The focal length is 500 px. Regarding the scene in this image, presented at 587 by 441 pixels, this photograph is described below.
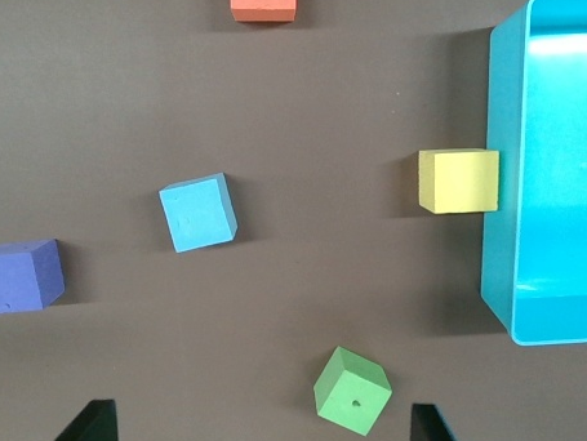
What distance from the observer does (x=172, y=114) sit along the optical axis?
0.522m

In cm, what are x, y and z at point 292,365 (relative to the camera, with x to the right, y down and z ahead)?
(-0.2, 16.9, 57.6)

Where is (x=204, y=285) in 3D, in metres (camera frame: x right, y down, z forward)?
(-0.099, 0.073, 0.557)

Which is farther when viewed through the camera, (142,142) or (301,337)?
(301,337)

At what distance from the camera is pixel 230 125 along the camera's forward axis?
526 millimetres

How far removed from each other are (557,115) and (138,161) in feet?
1.473

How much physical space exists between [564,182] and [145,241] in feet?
1.522

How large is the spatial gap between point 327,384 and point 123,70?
395mm

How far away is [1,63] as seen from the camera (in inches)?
20.03

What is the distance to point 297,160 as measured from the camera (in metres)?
0.535

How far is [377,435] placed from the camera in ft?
1.951

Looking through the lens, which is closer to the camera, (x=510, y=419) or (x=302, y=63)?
(x=302, y=63)

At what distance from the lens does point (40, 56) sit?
1.667ft

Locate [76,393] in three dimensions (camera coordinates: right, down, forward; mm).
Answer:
(-252, 202, 576)

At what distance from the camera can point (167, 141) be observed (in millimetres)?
527

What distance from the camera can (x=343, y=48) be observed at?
0.515 m

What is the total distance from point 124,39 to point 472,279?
453mm

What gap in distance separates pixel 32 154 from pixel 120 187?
9.6 cm

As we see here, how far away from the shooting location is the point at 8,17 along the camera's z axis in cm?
50.1

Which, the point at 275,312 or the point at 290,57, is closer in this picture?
the point at 290,57

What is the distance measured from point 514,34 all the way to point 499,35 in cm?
3.8
